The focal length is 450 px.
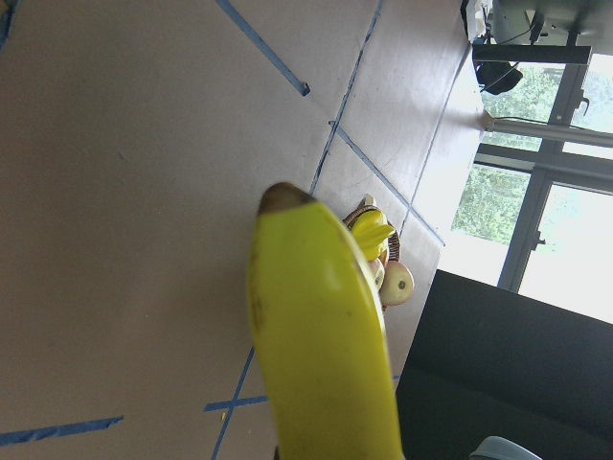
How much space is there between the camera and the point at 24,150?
292 mm

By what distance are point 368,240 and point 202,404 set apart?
0.308 m

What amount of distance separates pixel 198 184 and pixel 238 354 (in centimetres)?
23.9

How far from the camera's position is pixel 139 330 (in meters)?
0.414

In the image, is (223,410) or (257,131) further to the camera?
(223,410)

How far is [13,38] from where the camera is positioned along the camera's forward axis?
0.270 m

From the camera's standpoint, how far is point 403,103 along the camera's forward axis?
786mm

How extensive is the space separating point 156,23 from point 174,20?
0.061 ft

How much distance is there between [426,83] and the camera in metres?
0.853

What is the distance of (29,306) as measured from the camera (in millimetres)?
322

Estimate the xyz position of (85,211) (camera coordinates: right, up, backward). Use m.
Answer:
(-0.169, 0.016, -0.339)

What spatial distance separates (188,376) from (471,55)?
0.968 m

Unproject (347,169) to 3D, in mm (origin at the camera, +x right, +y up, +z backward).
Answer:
(61, 96, -674)

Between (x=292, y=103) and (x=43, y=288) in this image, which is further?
(x=292, y=103)

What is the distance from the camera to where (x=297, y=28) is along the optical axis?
19.40 inches

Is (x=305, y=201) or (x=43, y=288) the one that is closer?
(x=305, y=201)

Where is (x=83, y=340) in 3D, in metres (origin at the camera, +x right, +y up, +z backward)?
(-0.184, -0.089, -0.367)

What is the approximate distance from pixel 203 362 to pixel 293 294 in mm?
405

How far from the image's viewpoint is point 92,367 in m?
0.381

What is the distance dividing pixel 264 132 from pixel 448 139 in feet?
2.281

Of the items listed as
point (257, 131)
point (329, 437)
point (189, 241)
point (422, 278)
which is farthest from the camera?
point (422, 278)

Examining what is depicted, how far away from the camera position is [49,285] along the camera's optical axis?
1.084ft

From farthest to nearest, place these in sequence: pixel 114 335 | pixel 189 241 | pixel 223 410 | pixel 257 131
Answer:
pixel 223 410 → pixel 257 131 → pixel 189 241 → pixel 114 335
